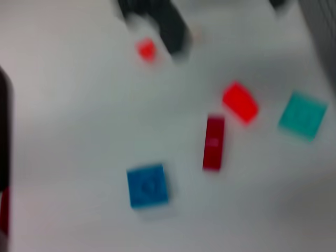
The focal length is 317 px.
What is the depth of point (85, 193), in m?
0.267
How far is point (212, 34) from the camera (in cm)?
31.2
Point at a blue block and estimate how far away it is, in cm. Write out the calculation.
Position in the image: (148, 184)
Opposite edges: (144, 166), (150, 206)
Span in the image = √((150 - 144)² + (206 - 166)²) = 40 px
Real span ≈ 3.2 cm
Depth = focal length · real span / span in the image = 317 · 3.2 / 40 = 25.4 cm
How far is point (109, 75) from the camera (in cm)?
30.6
